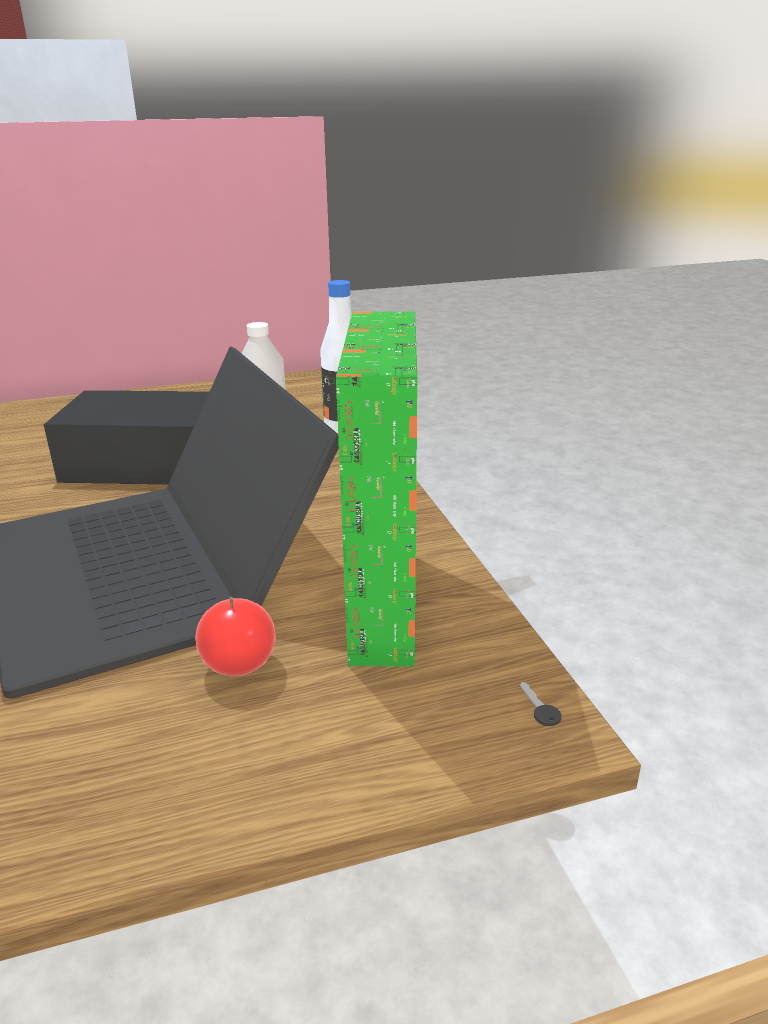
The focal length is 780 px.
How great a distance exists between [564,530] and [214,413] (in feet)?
5.25

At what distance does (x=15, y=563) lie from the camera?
0.85 meters

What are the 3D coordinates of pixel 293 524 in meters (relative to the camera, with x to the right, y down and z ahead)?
(-0.084, 0.012, 0.727)

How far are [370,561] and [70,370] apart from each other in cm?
91.3

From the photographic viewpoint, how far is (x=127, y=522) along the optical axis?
92.3cm

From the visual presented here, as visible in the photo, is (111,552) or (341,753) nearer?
(341,753)

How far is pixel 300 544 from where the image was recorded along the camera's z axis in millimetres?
899

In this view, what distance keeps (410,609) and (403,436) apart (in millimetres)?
162

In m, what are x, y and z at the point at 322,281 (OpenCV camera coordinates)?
(-0.110, -0.413, 1.398)

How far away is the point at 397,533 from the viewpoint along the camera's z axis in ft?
2.10

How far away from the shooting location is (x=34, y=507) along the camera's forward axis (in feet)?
3.24

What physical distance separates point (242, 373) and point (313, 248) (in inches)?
21.58

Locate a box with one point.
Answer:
(379, 485)

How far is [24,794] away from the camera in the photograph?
58.0 cm

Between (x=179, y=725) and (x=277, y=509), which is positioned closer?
(x=179, y=725)

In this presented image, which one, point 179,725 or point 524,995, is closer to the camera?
point 179,725

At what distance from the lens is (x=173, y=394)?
110.4cm

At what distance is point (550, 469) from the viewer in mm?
2728

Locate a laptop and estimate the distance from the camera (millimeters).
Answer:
[163,541], 882 millimeters
